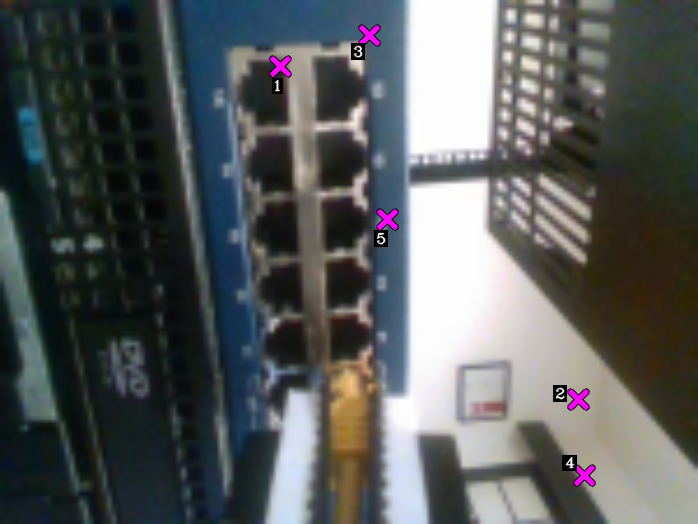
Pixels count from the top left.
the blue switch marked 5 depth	15 centimeters
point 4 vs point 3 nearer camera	Point 3
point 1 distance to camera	13 centimeters
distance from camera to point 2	539 centimeters
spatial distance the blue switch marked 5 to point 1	4 centimeters
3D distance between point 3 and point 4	536 centimeters
